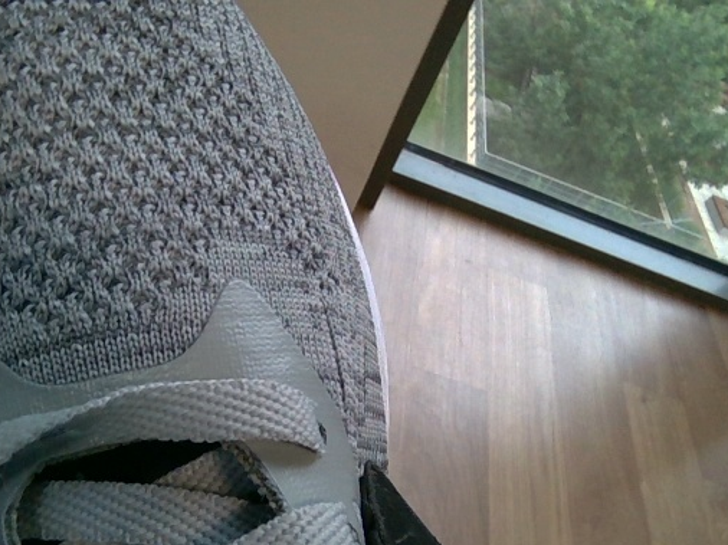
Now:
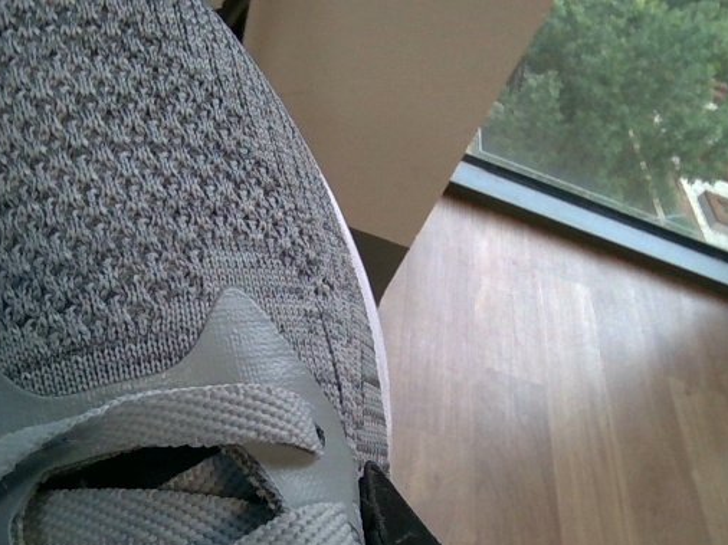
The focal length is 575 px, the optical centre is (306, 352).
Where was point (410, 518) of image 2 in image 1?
on the gripper
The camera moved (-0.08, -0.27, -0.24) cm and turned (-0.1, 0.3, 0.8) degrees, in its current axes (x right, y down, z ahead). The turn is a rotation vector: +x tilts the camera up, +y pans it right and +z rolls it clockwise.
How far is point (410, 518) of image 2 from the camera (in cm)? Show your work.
In image 1: it moves with the camera, so can't triangulate
Depth by eye ≈ 7.8 cm
